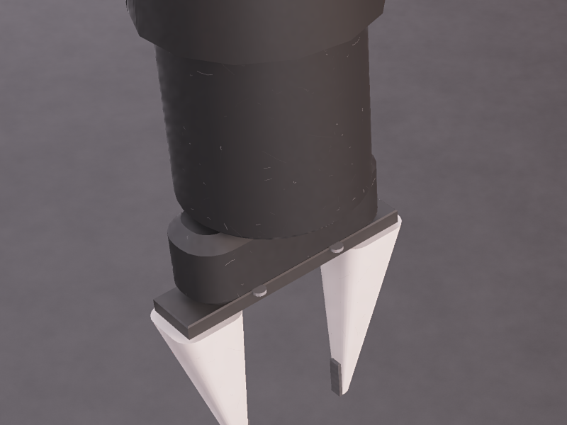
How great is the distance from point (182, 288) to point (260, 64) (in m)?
0.095

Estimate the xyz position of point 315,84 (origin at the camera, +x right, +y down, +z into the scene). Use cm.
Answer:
(0.9, -3.7, 40.6)

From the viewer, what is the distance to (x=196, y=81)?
1.334 feet

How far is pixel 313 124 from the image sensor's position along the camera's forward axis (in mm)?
413

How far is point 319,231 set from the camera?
46.7 centimetres

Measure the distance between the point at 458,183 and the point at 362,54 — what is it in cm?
97.7

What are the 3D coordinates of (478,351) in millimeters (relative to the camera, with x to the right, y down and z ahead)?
(161, 115, 1147)

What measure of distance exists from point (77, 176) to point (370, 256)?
0.933 m

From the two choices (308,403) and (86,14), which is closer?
(308,403)

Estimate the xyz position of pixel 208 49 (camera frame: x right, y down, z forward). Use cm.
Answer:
(-2.1, -4.6, 39.0)

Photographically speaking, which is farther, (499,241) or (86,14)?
(86,14)

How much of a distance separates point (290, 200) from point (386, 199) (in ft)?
3.069

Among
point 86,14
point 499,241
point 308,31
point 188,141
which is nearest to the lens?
point 308,31

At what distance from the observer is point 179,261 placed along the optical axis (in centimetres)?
45.0

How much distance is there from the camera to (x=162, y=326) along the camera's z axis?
0.463 metres

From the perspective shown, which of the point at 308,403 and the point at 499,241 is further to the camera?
the point at 499,241

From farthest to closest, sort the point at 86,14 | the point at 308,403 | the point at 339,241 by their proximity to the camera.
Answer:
the point at 86,14
the point at 308,403
the point at 339,241

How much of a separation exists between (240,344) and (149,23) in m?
0.127

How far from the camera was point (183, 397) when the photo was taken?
1.096 meters

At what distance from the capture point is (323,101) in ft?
1.348

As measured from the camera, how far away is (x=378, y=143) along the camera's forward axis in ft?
4.774

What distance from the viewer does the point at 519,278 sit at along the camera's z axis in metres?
1.238

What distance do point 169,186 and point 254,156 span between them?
968 millimetres
